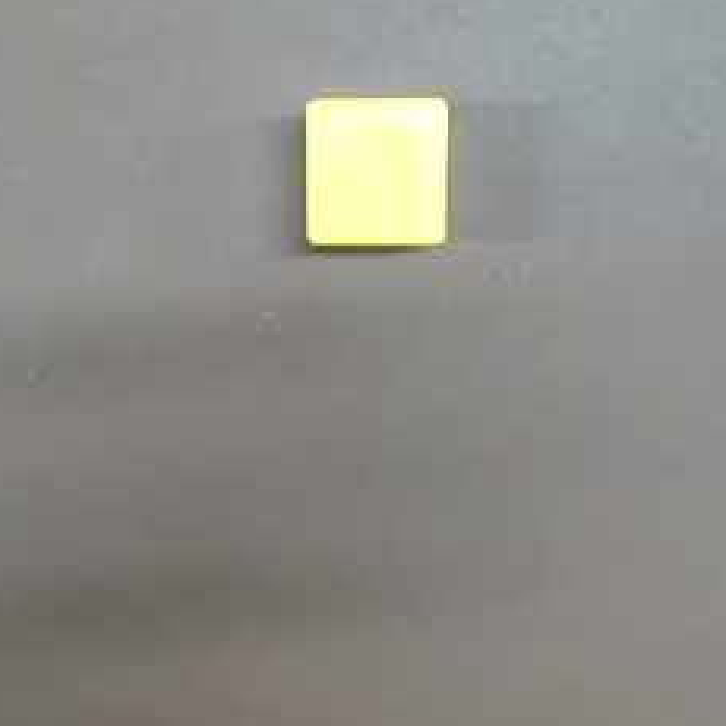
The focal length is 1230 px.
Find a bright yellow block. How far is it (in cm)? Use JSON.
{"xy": [377, 153], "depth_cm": 43.5}
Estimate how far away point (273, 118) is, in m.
0.472
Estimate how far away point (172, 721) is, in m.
0.548
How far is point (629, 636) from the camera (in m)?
0.529
